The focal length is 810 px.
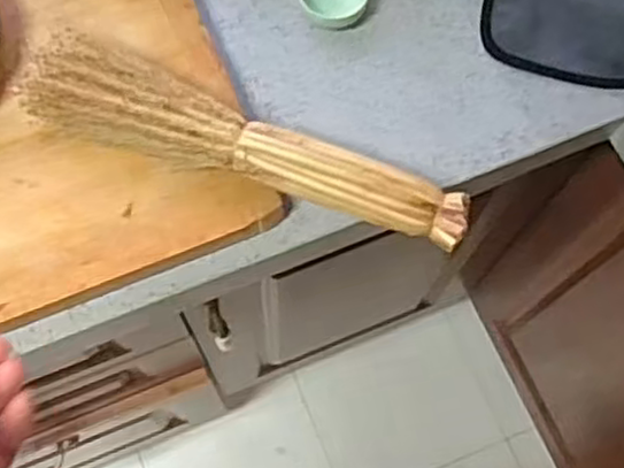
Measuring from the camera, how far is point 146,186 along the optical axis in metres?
0.64

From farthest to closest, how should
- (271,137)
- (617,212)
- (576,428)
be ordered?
1. (576,428)
2. (617,212)
3. (271,137)

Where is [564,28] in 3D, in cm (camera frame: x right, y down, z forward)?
(21.6, -17.7, 70.0)

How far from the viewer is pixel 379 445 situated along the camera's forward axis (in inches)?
54.90

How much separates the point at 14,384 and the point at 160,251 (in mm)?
237

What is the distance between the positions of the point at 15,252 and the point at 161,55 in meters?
0.20

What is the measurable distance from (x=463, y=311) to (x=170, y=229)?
0.86 metres

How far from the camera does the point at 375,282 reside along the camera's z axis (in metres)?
1.21

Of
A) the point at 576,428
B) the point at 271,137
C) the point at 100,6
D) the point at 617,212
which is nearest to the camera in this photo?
the point at 271,137

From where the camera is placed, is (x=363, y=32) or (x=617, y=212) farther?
(x=617, y=212)

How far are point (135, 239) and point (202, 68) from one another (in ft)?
0.51

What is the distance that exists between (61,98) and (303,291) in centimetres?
64.0

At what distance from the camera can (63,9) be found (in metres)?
0.68

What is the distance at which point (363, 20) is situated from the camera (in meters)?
0.71

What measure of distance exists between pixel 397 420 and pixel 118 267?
892mm

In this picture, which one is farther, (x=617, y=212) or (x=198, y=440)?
(x=198, y=440)

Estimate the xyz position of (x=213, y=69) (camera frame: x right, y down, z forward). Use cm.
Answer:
(-8.2, -13.6, 66.6)

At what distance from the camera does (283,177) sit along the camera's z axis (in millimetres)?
603

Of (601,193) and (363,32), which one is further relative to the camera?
(601,193)

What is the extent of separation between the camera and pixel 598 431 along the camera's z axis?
1142 mm

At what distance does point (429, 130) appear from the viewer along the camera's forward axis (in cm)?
68.3

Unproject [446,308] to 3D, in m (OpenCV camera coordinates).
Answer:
(0.228, 0.127, 1.401)

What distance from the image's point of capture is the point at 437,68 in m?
0.70
